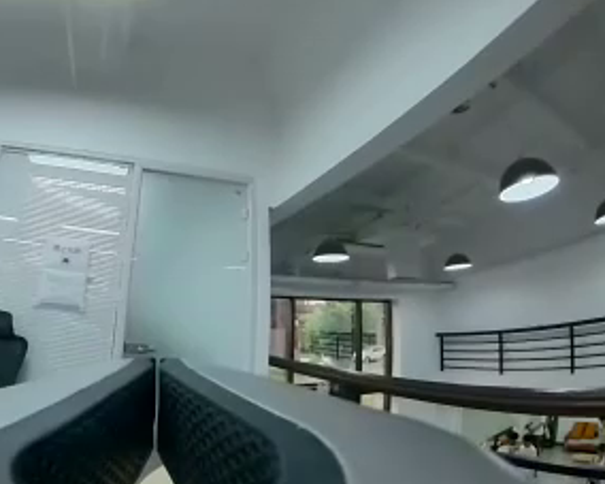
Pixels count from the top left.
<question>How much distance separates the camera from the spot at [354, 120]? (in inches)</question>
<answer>approx. 71.5 in</answer>
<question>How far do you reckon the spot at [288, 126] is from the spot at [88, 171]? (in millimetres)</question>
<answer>approx. 1593 mm</answer>
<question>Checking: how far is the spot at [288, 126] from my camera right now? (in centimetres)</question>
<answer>approx. 251.3 cm</answer>
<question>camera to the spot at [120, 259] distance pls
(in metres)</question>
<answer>approx. 1.933 m</answer>
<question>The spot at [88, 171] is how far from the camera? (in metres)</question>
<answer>approx. 1.915 m</answer>
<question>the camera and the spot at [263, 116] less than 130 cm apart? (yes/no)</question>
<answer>no</answer>
